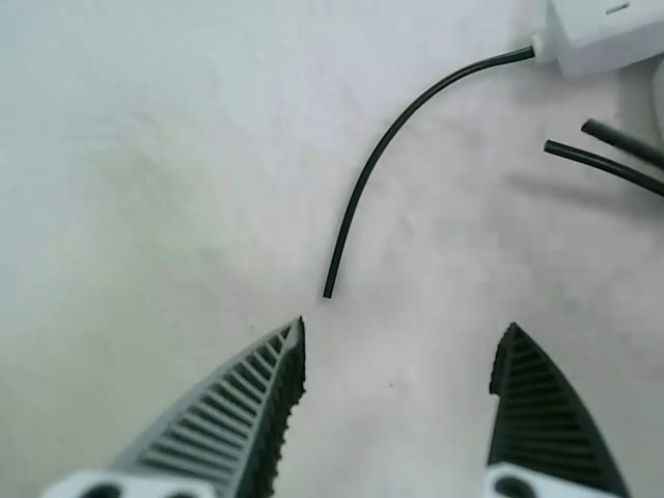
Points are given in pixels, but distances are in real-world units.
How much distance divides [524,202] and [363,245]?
0.060m

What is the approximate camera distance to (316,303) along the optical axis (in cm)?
17.8

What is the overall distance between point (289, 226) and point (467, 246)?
0.224ft

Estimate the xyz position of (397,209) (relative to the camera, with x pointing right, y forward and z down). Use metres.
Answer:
(0.025, 0.179, -0.016)

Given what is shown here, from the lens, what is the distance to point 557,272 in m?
0.164

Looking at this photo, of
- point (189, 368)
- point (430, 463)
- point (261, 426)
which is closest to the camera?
point (261, 426)

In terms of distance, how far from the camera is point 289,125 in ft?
0.638

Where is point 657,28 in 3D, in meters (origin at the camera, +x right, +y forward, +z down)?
(0.109, 0.155, -0.074)

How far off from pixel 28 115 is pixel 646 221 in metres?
0.262

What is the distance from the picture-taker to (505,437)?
92 mm

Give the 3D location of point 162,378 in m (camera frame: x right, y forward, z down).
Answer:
(-0.066, 0.183, 0.050)

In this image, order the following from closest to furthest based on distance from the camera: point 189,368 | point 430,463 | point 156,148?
point 430,463 < point 189,368 < point 156,148

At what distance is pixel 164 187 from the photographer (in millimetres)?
200

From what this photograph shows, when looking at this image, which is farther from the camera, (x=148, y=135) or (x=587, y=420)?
(x=148, y=135)

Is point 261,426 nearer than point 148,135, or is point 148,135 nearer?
point 261,426

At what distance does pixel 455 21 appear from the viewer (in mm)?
190

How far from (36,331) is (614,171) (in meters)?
0.231

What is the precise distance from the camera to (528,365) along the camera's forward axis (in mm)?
107

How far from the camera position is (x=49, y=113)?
21.8 centimetres

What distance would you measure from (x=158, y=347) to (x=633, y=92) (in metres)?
0.203

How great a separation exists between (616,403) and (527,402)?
7.6cm

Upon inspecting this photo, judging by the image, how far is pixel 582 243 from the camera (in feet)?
0.538
